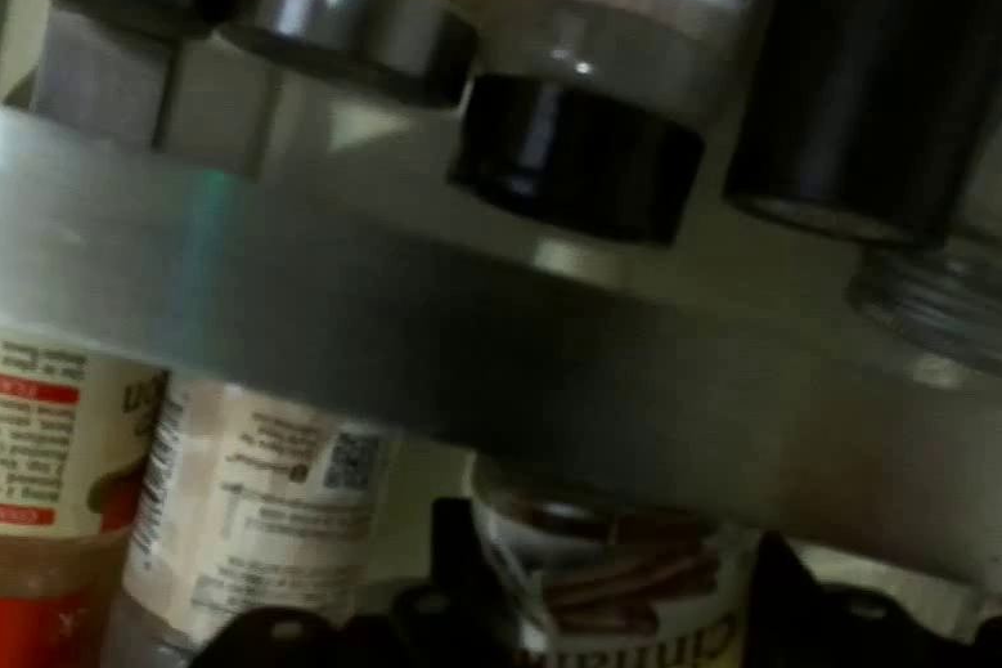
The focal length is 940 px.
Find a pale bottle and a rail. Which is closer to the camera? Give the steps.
Pale bottle: pixel (269, 502), depth ≈ 15.4 cm
Rail: pixel (356, 324), depth ≈ 11.4 cm
Comparison: 11.4 < 15.4
Answer: rail
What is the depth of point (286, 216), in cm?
11.1
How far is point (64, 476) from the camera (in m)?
0.155
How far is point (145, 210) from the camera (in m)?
0.109
